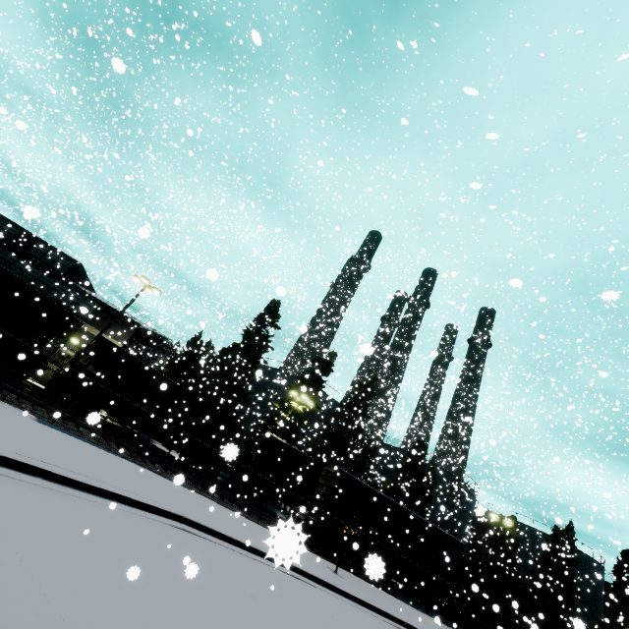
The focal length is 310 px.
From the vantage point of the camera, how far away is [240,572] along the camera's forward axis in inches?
365

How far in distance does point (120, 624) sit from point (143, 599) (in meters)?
1.01

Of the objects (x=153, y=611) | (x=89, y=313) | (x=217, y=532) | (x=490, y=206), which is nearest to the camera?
(x=153, y=611)

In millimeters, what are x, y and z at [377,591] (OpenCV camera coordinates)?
(3609, 15752, 17906)

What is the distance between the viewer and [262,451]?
2403 cm

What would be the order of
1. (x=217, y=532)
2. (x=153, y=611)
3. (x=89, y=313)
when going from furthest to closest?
(x=89, y=313) → (x=217, y=532) → (x=153, y=611)

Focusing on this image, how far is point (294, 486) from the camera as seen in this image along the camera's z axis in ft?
79.6

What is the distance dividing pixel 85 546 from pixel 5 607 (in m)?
2.53

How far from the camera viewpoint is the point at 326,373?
33.8 metres

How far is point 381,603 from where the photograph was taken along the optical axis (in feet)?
49.3

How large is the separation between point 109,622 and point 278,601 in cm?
605

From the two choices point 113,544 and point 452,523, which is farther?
point 452,523

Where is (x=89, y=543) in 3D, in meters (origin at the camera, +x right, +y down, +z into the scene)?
(-4.31, 4.40, 6.03)

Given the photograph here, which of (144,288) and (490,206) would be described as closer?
(490,206)

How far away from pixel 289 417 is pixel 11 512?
85.9ft

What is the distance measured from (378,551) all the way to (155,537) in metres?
20.7

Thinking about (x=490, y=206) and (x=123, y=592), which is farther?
(x=490, y=206)

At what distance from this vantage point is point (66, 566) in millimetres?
4961

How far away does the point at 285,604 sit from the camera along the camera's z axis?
8805mm

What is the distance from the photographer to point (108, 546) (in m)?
6.33

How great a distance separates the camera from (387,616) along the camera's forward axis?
45.4 feet

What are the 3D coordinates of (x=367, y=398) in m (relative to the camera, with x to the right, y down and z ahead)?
(5.92, 9.46, 35.41)

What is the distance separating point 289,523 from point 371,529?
2435 cm
